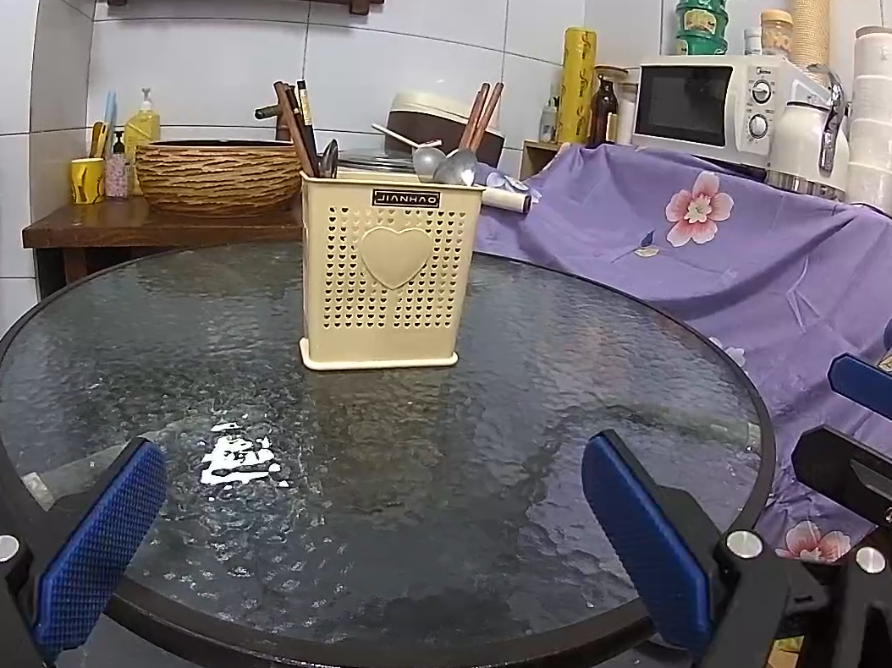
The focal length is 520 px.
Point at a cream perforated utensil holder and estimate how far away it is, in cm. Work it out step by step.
Pixel: (388, 248)
Edges: (303, 270), (468, 274)
Size in pixels = √((468 − 303)² + (274 − 270)²) = 165 px
Physical size ≈ 13.4 cm
Distance from the camera = focal length × physical size / size in pixels = 520 × 13.4 / 165 = 42.2 cm
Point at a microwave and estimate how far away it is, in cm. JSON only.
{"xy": [707, 106], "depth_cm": 93.2}
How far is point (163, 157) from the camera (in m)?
0.92
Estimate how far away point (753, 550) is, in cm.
6.0
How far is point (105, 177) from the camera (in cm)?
112.0
